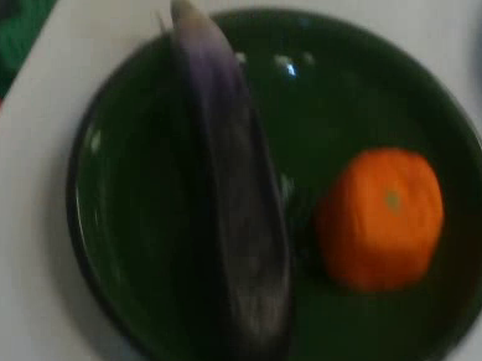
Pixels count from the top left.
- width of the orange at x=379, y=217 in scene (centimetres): 6
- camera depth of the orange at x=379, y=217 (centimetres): 37
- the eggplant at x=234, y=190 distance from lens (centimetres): 37
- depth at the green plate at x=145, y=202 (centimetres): 40
